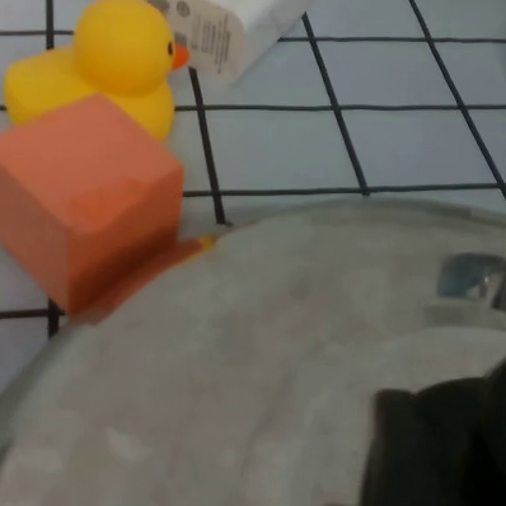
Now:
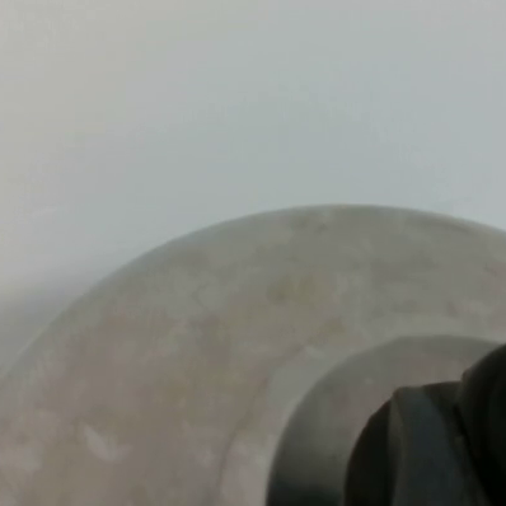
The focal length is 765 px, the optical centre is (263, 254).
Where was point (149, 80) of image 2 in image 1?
out of view
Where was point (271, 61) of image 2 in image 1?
out of view
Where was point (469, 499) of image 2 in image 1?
on the gripper
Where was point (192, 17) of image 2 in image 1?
out of view
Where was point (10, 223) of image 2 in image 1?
out of view
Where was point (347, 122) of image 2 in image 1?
out of view
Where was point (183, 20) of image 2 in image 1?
out of view
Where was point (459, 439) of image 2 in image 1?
on the gripper
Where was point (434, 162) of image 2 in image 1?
out of view
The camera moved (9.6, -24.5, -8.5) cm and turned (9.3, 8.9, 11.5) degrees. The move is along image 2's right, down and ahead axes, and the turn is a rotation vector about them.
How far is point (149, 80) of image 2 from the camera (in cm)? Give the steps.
Same point in image 1: out of view, so can't triangulate
Depth by eye ≈ 32.5 cm
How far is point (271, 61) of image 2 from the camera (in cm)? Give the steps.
Same point in image 1: out of view, so can't triangulate
Depth by eye ≈ 34.5 cm
